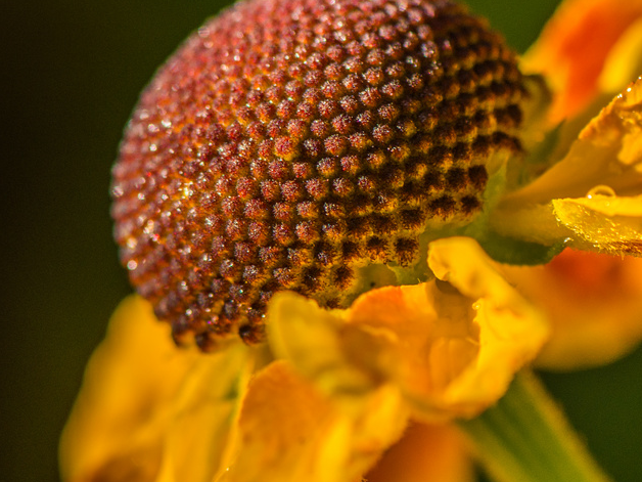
How long would the textured disc floret be if I held it up to a ruler in cm? -> Looks like 1.9 centimeters.
How far is the textured disc floret from where the picture was taken in cm? -> It's about 7.8 centimeters away.
